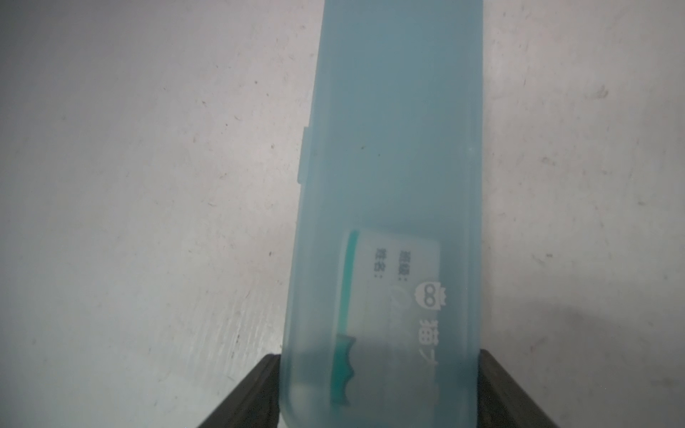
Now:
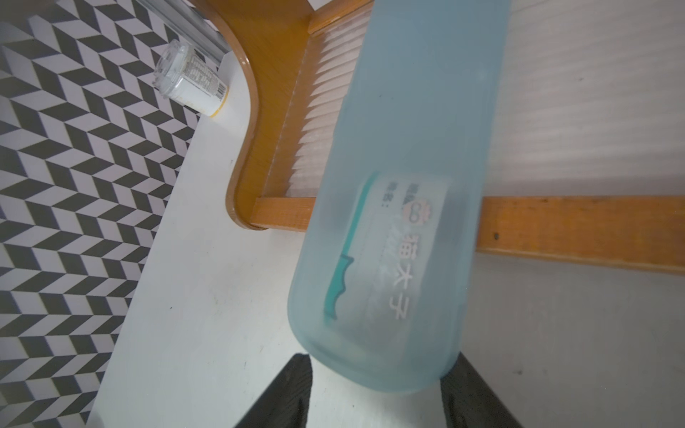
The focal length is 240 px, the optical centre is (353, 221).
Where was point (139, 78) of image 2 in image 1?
out of view
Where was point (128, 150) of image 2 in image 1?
out of view
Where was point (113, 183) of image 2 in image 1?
out of view
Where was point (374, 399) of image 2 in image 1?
out of view
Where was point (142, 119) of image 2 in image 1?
out of view
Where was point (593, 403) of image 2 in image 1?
out of view
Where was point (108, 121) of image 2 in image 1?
out of view
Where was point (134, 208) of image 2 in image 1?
out of view
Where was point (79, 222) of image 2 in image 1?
out of view
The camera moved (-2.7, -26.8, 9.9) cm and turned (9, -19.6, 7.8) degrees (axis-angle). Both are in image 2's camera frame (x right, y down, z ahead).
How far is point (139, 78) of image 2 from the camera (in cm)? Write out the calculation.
In image 1: out of view, so can't triangulate
Estimated depth ≈ 38.3 cm
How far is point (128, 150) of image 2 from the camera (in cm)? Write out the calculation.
In image 1: out of view, so can't triangulate
Estimated depth ≈ 37.7 cm
